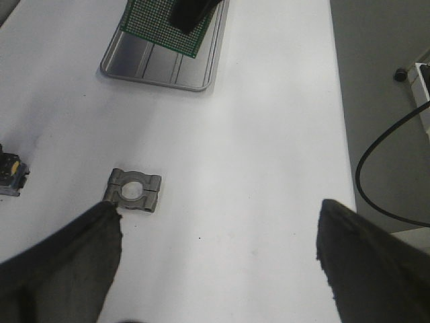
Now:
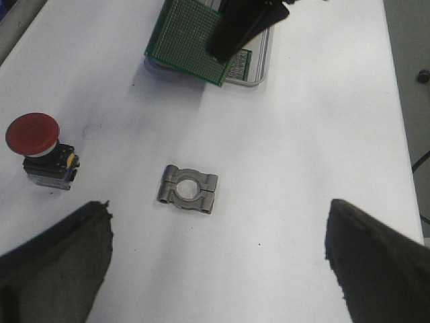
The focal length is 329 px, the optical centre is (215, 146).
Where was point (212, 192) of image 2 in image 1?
[155, 191]
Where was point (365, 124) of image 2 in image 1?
[306, 121]
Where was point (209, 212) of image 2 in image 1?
[152, 210]
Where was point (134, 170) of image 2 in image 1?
[81, 175]
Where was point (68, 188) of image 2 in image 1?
[18, 195]
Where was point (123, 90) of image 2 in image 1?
[75, 101]
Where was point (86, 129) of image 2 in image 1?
[37, 139]
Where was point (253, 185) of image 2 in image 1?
[196, 183]
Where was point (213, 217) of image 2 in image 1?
[157, 215]
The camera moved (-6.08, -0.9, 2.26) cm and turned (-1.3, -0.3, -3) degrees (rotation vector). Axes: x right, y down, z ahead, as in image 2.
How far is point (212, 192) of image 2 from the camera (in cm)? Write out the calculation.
Match in image 1: (155, 191)
Lens distortion: small
Without the rotation = (155, 191) rotated by (1.3, 0.3, 3) degrees = (155, 180)
Disparity in x = 155 − 212 = -57 px
Pixels from centre = 155 − 215 = -60 px
Depth = (focal length × move right − pixels from centre × move ahead) / disparity = (329 × (-6.08) − (-60) × 2.26) / (-57) = (-2000.32 − (-135.6)) / (-57) = -1864.72 / (-57) = 32.7 cm
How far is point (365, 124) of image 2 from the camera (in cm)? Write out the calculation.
Match in image 1: (306, 121)
Lens distortion: small
Without the rotation = (306, 121) rotated by (1.3, 0.3, 3) degrees = (309, 118)
Disparity in x = 309 − 365 = -56 px
Pixels from centre = 309 − 215 = 94 px
Depth = (focal length × move right − pixels from centre × move ahead) / disparity = (329 × (-6.08) − 94 × 2.26) / (-56) = (-2000.32 − 212.44) / (-56) = -2212.76 / (-56) = 39.5 cm
